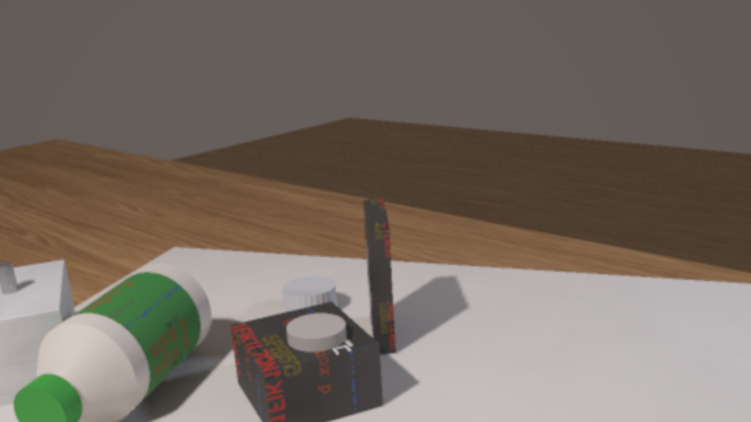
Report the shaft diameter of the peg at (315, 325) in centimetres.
about 3.1 cm
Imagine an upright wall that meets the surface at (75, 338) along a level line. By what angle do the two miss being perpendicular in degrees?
about 35 deg
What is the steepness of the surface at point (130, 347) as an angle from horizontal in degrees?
about 59 deg
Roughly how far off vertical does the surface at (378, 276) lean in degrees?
about 0 deg
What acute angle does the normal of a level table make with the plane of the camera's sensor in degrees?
about 16 deg
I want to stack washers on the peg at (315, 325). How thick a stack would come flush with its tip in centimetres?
about 0.7 cm
